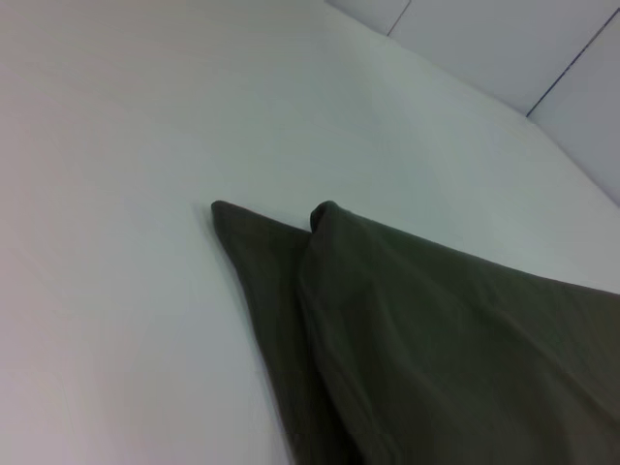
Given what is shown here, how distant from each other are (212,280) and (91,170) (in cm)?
7.9

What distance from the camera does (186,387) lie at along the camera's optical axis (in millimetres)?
217

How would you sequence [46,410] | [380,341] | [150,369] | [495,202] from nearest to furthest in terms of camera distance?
[46,410]
[150,369]
[380,341]
[495,202]

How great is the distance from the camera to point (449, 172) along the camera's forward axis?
24.15 inches

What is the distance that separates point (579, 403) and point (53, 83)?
1.204ft

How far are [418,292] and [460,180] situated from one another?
0.913 ft

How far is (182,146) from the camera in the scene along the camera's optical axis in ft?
1.141

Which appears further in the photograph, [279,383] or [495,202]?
[495,202]

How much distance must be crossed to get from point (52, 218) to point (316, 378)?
12.9 cm

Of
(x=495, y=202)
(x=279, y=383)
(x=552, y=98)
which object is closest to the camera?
(x=279, y=383)

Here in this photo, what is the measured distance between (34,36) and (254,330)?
23.0 cm

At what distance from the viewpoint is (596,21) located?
1091 millimetres

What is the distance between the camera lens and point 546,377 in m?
0.379

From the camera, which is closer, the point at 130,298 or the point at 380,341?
the point at 130,298

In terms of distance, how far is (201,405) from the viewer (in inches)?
8.44

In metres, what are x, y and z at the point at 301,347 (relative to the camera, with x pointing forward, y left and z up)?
(0.267, 0.001, -0.050)

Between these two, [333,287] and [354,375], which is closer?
[354,375]

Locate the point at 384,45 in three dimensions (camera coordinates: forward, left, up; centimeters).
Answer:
(92.2, -12.5, 29.8)

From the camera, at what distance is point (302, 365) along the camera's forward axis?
258 millimetres

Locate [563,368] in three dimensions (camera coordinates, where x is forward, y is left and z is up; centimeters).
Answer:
(40.2, -17.5, -8.9)

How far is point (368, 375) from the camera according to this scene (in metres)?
0.274

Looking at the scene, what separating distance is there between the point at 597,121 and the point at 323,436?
1.037 m

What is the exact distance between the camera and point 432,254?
42.7cm
